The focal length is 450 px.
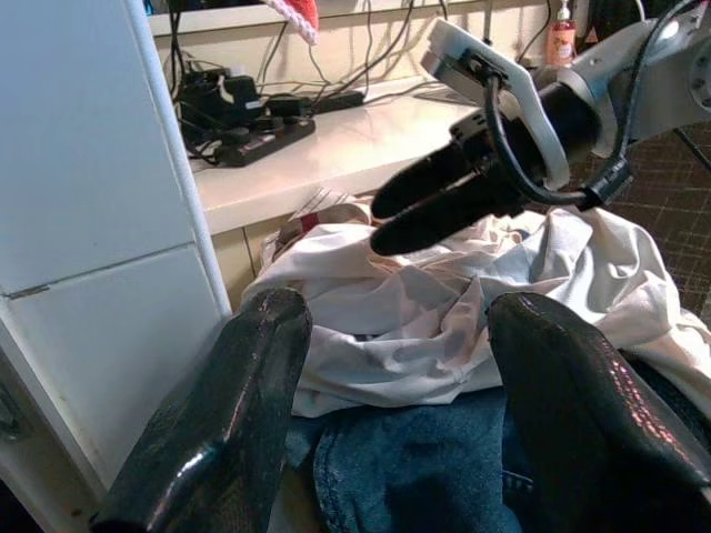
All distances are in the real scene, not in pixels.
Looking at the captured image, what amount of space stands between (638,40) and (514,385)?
227mm

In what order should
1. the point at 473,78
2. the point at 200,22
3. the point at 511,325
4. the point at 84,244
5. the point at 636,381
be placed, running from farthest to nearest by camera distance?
1. the point at 200,22
2. the point at 84,244
3. the point at 473,78
4. the point at 511,325
5. the point at 636,381

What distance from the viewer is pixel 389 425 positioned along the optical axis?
0.27 meters

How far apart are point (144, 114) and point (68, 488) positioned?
11.26 inches

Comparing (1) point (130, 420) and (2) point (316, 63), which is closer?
(1) point (130, 420)

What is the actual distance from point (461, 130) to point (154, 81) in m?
0.19

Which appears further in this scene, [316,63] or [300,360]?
[316,63]

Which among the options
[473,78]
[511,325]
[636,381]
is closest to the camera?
[636,381]

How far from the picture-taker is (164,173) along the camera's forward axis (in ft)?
0.98

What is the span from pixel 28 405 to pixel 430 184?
0.31 meters

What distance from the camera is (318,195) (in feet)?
2.00

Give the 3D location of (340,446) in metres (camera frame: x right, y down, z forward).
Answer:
(-0.010, 0.107, 0.270)

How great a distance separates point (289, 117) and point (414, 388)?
683mm

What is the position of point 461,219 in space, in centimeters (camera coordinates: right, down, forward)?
(5.7, -2.6, 25.0)

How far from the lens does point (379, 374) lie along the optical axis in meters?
0.27

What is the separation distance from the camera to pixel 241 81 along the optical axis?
2.901ft

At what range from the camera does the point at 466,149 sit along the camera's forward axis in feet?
0.84

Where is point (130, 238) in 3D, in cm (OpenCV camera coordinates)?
(-15.1, -1.9, 30.1)

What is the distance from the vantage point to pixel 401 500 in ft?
0.83

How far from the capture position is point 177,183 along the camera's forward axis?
0.30 m

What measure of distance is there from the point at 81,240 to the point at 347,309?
17.5 centimetres

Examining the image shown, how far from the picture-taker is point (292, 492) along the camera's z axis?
27.7 cm

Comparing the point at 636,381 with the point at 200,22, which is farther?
the point at 200,22
